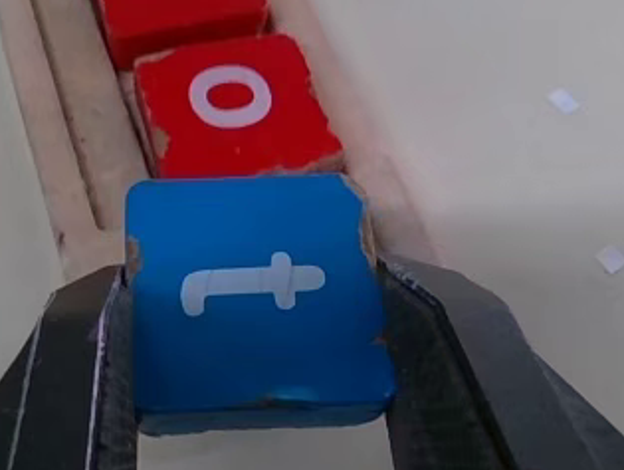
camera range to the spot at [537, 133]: 15.5 centimeters
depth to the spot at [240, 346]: 9.2 centimeters
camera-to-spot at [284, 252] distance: 9.9 centimeters
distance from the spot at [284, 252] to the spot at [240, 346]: 1.4 centimeters
